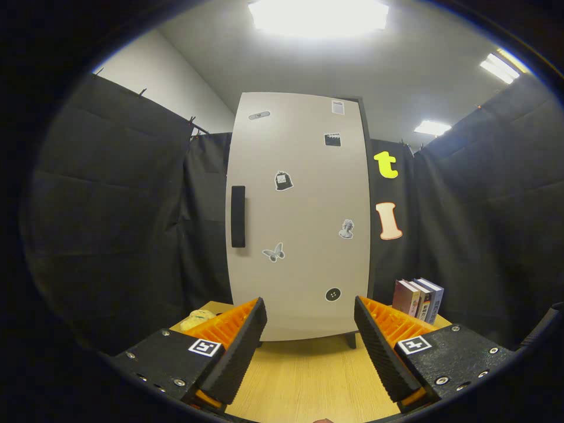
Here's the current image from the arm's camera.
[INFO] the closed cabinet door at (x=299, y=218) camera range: 41.4 centimeters.
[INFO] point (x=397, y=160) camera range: 136.7 centimeters.
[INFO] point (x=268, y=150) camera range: 42.2 centimeters.
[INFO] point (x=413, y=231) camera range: 116.2 centimeters.
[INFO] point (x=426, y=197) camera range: 111.3 centimeters.
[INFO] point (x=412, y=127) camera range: 243.2 centimeters.
